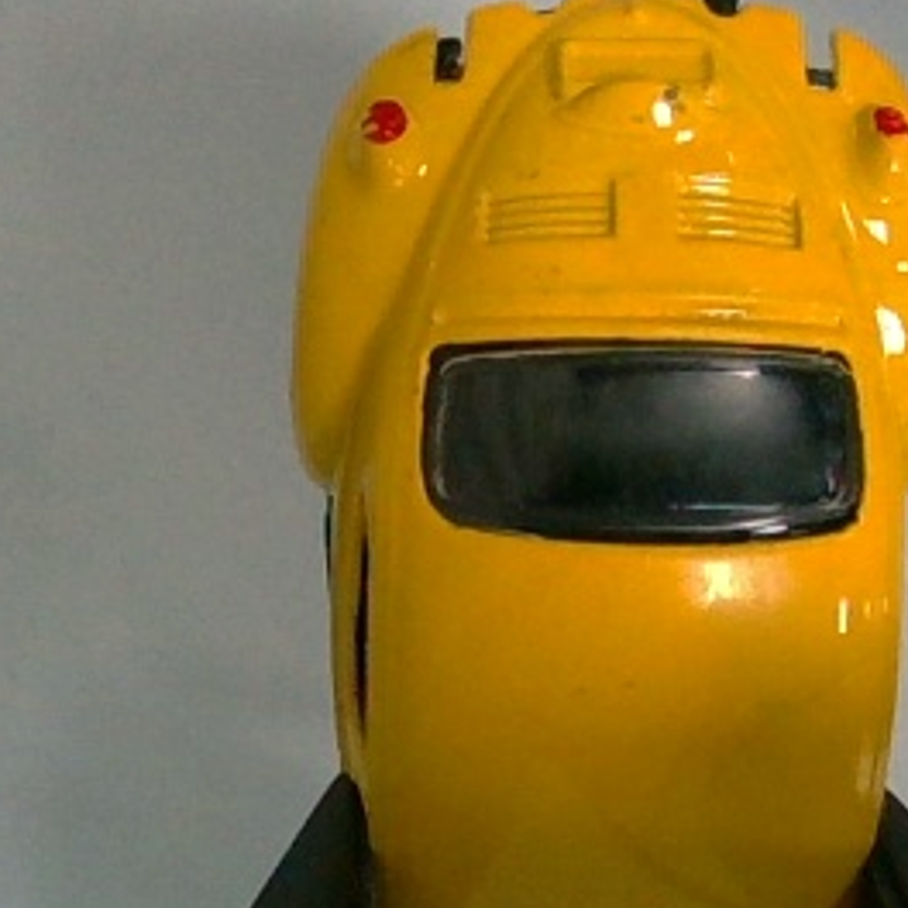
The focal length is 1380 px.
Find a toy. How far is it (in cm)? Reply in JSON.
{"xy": [631, 307], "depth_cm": 8.2}
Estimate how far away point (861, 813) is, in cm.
8.6
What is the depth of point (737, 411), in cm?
8.2
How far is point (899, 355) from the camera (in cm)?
8.8
